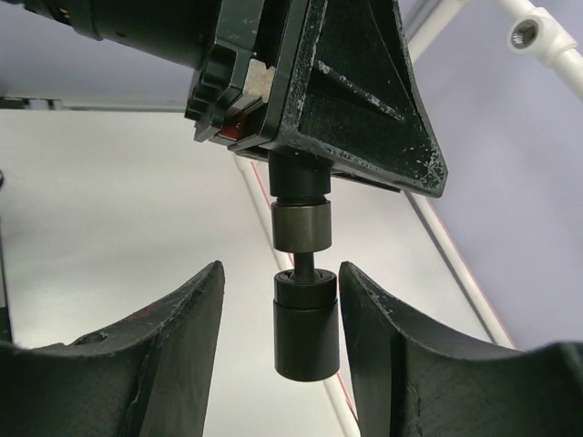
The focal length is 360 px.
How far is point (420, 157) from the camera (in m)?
0.135
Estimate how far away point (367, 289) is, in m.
0.110
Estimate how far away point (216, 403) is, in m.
0.418
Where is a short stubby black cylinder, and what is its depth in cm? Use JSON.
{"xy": [304, 305], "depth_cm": 13.7}
